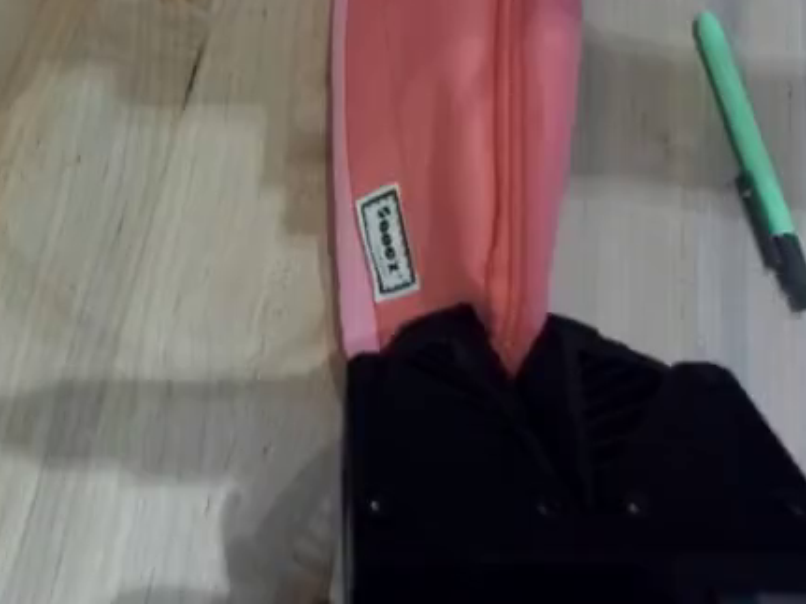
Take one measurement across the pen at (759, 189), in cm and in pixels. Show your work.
Physical span ≈ 14.3 cm
Opposite edges: (697, 17), (803, 309)
Apparent span = √((803 - 697)² + (309 - 17)²) = 311 px
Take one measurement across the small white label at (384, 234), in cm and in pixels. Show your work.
Physical span ≈ 3.6 cm
Opposite edges: (376, 191), (397, 295)
Apparent span = √((397 - 376)² + (295 - 191)²) = 106 px
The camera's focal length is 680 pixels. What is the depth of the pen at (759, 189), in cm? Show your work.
Depth = focal length × physical span / apparent span = 680 × 14.3 / 311 = 31.3 cm
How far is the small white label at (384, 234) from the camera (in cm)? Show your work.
Depth = focal length × physical span / apparent span = 680 × 3.6 / 106 = 23.1 cm
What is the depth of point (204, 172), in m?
0.271
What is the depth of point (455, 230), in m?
0.207
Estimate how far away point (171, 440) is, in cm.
24.2
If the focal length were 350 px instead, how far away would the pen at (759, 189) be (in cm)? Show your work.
Depth = focal length × physical span / apparent span = 350 × 14.3 / 311 = 16.1 cm
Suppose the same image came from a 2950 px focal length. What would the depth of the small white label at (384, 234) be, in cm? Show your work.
Depth = focal length × physical span / apparent span = 2950 × 3.6 / 106 = 100.2 cm
